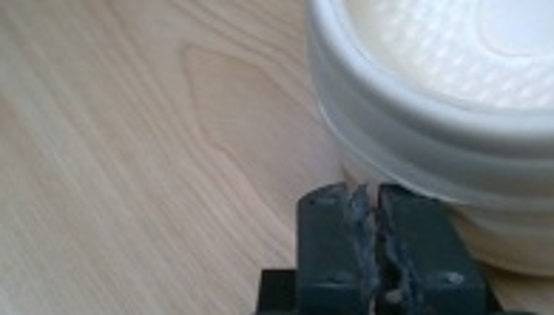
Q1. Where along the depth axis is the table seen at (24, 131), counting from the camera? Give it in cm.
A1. ~17.3 cm.

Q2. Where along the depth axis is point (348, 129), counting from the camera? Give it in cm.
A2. ~10.3 cm.

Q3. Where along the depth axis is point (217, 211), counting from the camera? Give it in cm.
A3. ~14.4 cm.

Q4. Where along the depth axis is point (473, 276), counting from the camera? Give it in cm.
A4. ~7.1 cm.

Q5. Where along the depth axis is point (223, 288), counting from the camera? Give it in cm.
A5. ~13.4 cm.

